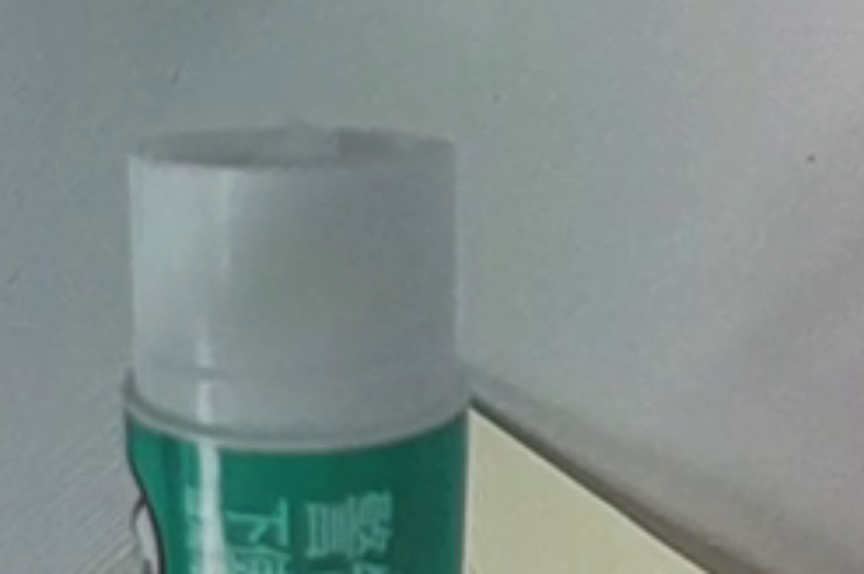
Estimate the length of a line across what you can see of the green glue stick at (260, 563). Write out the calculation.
True size: about 1.9 cm
Edges: (138, 563), (466, 563)
Size in the image = 466 - 138 = 328 px
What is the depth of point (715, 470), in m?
0.271
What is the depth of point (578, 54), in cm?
31.8
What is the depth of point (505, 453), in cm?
29.0
